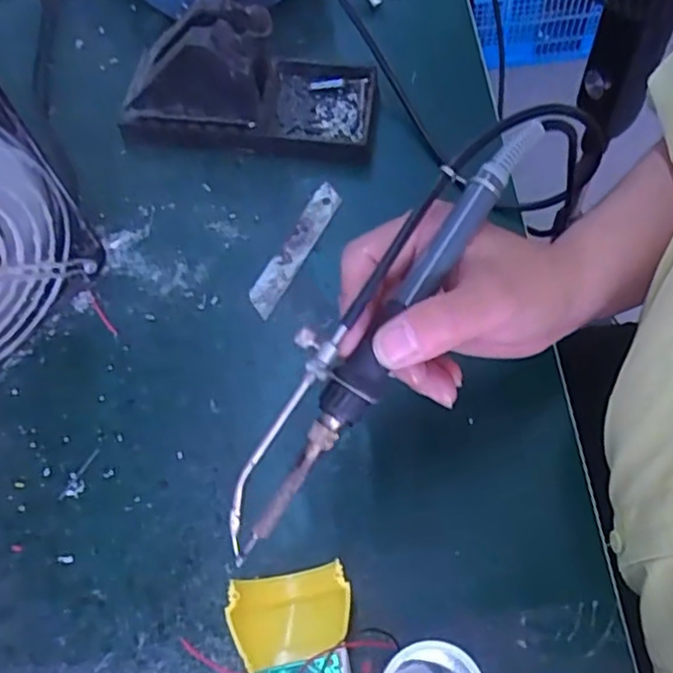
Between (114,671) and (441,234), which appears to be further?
(114,671)

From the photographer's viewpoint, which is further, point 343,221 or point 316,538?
point 343,221

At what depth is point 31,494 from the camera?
343 mm

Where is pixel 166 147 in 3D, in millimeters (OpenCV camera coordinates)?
(-106, -120, 446)

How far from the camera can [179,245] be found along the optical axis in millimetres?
412

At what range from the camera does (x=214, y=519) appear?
0.330 metres

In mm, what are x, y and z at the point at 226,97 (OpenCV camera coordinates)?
(-65, -146, 425)

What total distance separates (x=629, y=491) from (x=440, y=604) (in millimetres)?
103

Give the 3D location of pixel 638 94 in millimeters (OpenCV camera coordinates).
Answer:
(322, -257, 679)

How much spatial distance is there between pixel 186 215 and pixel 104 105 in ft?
0.343

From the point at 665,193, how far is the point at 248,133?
0.842 feet

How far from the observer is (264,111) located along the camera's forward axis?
17.35 inches

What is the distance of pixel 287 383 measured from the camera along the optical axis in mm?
368

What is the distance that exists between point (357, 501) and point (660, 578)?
14.6 cm

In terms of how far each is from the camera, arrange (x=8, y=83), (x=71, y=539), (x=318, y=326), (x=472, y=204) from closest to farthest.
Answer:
(x=472, y=204) < (x=71, y=539) < (x=318, y=326) < (x=8, y=83)

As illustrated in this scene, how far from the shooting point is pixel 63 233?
36.7cm

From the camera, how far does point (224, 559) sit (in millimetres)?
319

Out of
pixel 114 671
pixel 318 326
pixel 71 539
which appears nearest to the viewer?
pixel 114 671

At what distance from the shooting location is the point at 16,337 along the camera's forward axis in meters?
0.378

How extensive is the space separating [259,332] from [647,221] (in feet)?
0.701

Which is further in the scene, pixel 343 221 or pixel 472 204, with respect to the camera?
pixel 343 221

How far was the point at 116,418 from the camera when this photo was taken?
1.178 ft

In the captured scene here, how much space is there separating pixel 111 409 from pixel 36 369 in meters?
0.051
